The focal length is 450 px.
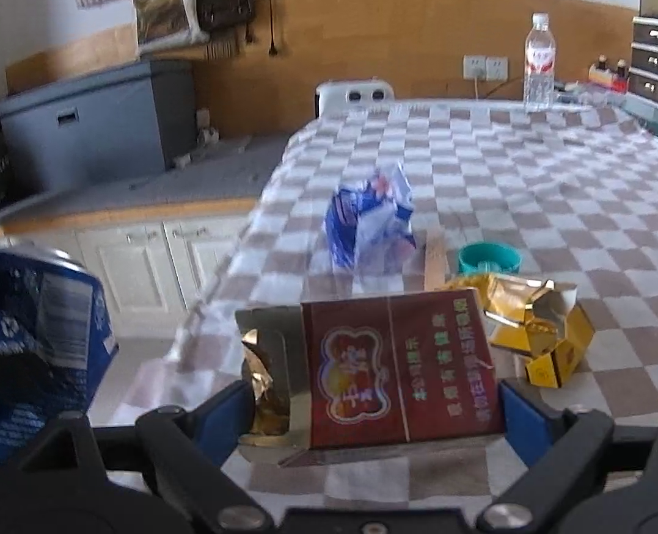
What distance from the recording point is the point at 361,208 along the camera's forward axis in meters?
0.396

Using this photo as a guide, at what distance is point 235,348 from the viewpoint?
28.1cm

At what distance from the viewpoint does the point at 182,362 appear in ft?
0.887

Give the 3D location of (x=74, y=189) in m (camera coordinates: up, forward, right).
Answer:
(0.270, 1.401, -0.897)

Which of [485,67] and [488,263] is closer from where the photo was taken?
[488,263]

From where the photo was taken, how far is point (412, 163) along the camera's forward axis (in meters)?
0.586

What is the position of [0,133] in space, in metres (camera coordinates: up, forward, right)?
(0.501, 1.336, -1.257)

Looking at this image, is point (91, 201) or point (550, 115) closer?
point (550, 115)

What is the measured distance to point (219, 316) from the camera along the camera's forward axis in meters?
0.314

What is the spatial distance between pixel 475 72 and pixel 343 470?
1.585 meters

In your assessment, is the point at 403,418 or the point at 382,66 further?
the point at 382,66

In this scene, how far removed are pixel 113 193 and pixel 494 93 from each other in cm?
134.5

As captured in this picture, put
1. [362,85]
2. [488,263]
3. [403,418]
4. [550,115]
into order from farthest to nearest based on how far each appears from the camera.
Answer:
1. [362,85]
2. [550,115]
3. [488,263]
4. [403,418]

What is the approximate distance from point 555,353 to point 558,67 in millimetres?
1598

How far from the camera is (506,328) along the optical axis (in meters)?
0.247

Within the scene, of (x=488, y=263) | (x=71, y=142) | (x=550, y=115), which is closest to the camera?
(x=488, y=263)

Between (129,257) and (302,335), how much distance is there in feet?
4.424

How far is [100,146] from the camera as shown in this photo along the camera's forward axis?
1.351 m

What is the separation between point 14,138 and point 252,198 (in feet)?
3.410

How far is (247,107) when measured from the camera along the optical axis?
1.613m

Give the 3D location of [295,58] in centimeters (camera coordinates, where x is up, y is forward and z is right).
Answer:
(74.6, 151.2, -13.4)

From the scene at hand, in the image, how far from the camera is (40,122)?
1.315m

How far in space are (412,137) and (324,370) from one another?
63.3 cm
